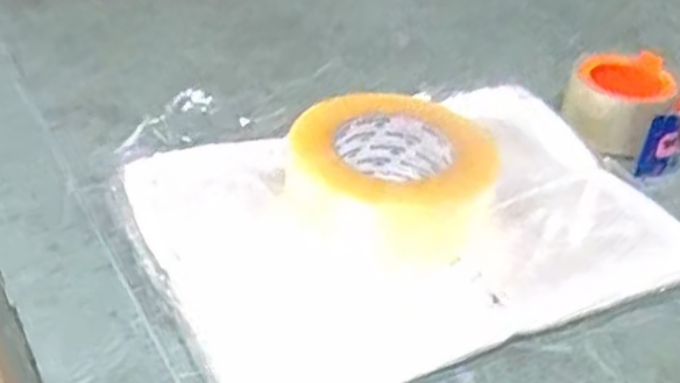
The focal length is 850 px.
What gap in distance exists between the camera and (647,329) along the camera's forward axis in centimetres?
52.6

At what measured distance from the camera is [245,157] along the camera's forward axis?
58.8cm

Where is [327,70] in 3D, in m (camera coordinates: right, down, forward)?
(-0.011, -0.112, 0.780)

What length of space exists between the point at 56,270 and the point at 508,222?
0.297m

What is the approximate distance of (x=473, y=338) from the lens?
1.607 ft

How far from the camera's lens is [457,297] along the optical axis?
513mm

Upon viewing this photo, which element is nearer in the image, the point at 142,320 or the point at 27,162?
the point at 142,320

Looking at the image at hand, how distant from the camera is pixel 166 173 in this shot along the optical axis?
57.1 centimetres

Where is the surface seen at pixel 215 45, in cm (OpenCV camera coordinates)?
(-11.8, -13.8, 80.7)

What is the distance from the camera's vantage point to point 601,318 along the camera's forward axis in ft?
1.723

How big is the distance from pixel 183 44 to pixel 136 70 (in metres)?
0.082

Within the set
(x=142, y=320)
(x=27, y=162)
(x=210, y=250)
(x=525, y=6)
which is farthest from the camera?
(x=525, y=6)

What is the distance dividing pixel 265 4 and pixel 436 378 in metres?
0.538

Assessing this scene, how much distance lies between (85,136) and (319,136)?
19.3 cm

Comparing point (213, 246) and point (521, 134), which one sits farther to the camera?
point (521, 134)

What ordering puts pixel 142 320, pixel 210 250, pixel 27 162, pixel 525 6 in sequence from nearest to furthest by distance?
pixel 142 320, pixel 210 250, pixel 27 162, pixel 525 6

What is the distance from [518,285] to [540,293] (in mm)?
14

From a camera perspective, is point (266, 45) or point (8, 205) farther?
point (266, 45)

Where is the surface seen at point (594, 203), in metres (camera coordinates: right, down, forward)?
(0.181, 0.009, 0.596)

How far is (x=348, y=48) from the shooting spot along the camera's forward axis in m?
0.833

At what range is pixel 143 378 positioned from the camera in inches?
18.14

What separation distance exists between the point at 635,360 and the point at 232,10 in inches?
21.62

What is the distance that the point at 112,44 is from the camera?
2.599 feet
